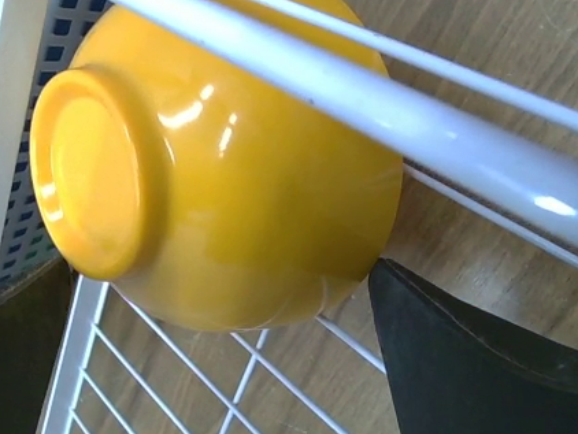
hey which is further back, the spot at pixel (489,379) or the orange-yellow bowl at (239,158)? the orange-yellow bowl at (239,158)
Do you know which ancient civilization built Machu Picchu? Machu Picchu was built by the Inca in the 15th century.
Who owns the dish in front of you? Can't tell from the photo
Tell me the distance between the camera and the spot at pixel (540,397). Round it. About 7 cm from the camera.
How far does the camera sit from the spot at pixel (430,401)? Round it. It's roughly 11 cm from the lens.
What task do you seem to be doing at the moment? Handling a bowl at a wire rack
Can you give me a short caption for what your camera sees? Glossy yellow bowl in a white wire rack
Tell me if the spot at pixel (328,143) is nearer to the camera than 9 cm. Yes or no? No
